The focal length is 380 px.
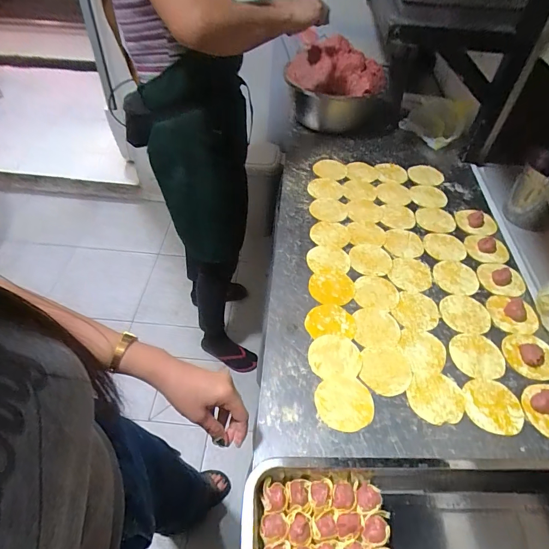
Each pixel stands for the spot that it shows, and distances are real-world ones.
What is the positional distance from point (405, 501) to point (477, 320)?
0.337m

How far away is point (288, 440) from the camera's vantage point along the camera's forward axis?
1.696ft

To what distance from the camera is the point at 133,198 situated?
2.062 metres

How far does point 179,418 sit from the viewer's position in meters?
1.265

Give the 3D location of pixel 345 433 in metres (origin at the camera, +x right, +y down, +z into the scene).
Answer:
(0.098, 0.219, 0.521)

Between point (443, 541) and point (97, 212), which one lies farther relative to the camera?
point (97, 212)

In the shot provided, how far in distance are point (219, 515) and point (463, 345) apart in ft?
3.110

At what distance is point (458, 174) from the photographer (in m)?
0.985

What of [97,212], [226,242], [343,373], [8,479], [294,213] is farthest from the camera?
[97,212]

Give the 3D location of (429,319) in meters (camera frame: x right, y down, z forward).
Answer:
(0.269, 0.078, 0.656)

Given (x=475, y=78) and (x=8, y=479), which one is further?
(x=475, y=78)

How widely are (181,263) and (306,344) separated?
4.163 feet

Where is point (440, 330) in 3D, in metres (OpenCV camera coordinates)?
(0.281, 0.095, 0.641)

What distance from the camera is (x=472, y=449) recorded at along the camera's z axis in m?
0.518

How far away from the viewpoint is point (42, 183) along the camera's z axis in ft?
6.700

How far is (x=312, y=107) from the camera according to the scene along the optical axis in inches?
39.63

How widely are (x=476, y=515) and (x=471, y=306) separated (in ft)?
1.104

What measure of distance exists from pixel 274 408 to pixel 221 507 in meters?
0.826

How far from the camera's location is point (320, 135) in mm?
1035

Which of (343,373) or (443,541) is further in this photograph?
(343,373)

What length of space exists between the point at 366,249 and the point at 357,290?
11.3cm

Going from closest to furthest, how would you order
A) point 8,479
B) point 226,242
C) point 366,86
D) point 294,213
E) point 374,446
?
1. point 8,479
2. point 374,446
3. point 294,213
4. point 366,86
5. point 226,242

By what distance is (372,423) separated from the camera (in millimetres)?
532
